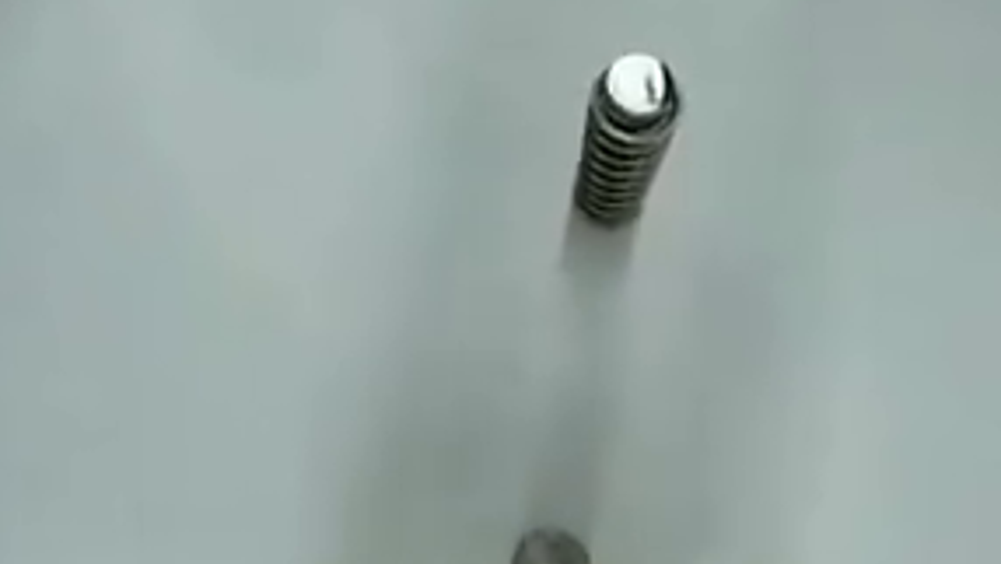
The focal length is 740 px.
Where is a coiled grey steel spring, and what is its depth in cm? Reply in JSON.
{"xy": [638, 96], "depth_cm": 11.6}
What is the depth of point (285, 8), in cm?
18.1
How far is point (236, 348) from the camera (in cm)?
16.4
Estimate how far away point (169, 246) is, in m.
0.168
